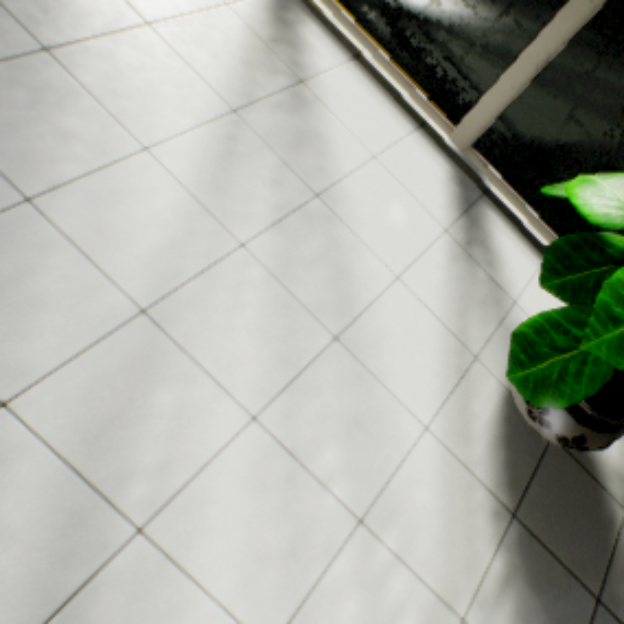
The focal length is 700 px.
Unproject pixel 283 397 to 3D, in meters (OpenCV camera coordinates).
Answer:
(-0.08, 0.30, 2.53)

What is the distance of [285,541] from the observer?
2265 millimetres

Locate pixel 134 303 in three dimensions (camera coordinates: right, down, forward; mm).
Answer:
(-549, -31, 2465)

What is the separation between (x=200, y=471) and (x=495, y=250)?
197 cm

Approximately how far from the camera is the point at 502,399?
9.88 feet

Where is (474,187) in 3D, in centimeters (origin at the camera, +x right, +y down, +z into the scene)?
(89, -69, 373)

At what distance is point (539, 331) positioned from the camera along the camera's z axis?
233 cm

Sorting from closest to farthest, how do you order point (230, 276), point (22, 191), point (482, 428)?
point (22, 191) → point (230, 276) → point (482, 428)

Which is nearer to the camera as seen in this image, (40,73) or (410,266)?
(40,73)

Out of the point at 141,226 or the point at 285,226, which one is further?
the point at 285,226

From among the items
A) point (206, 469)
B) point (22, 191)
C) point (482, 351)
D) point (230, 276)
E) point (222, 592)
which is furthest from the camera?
point (482, 351)

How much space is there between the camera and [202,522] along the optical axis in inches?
86.3

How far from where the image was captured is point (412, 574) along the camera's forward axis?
2.39 meters

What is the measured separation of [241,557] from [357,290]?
1184mm

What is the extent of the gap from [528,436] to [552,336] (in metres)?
0.83

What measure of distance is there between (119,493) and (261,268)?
0.99 m

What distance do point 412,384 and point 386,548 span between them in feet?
2.23

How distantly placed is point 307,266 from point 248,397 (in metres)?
0.66

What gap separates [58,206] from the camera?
2.52 metres

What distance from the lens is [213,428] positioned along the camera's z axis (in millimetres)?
2359

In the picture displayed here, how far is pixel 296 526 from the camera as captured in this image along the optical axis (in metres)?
2.31

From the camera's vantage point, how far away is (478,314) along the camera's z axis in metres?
3.22
